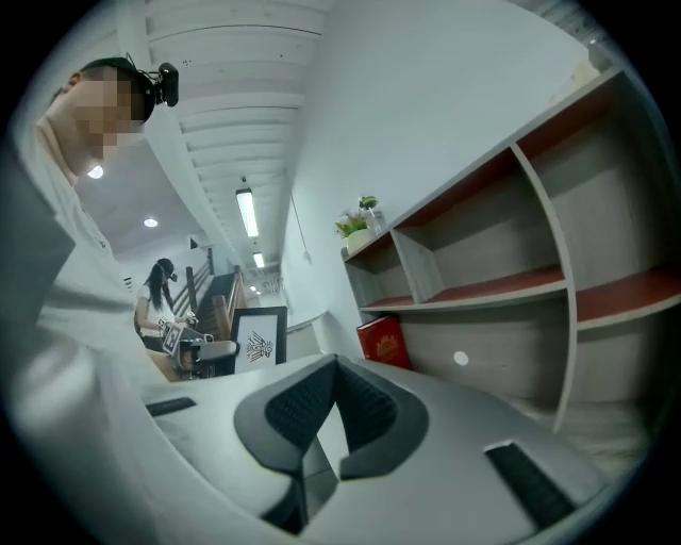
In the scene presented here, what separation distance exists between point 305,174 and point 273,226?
80.36 inches

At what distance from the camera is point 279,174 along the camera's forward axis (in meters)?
1.846

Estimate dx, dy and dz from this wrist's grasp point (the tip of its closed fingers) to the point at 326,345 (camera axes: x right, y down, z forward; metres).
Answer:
(-0.165, 0.775, 1.618)

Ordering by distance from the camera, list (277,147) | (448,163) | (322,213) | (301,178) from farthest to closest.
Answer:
(277,147), (301,178), (322,213), (448,163)

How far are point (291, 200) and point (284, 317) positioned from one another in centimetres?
182.5

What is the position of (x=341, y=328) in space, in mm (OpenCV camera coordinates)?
(-2, 438, 1216)

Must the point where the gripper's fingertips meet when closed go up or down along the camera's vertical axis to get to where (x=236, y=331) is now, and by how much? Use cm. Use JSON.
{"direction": "down", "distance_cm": 5.8}

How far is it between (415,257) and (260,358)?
0.413 metres

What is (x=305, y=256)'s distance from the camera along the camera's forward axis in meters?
1.625

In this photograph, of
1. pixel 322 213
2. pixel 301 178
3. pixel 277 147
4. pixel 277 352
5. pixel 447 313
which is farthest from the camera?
pixel 277 147

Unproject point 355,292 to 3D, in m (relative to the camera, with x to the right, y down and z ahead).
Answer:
(0.060, 0.081, 0.648)

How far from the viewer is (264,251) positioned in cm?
383.1

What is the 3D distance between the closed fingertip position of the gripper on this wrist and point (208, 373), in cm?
30.7

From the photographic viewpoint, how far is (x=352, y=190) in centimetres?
70.8

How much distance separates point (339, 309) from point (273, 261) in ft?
11.088

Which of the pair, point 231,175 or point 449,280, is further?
point 231,175

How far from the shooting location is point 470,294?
27.0cm

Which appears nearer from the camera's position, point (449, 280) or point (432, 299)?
point (432, 299)

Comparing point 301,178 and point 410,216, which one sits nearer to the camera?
point 410,216

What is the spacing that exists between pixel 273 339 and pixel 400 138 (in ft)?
2.112

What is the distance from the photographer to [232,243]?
294.2 centimetres

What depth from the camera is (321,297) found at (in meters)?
1.477

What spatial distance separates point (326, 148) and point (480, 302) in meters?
1.044

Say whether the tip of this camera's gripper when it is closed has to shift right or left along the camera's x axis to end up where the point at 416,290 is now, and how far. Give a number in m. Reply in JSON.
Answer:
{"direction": "right", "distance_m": 0.190}

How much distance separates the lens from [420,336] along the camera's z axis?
52.4 centimetres

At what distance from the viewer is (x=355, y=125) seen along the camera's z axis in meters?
0.554

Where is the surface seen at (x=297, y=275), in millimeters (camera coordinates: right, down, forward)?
(-642, 40, 2299)
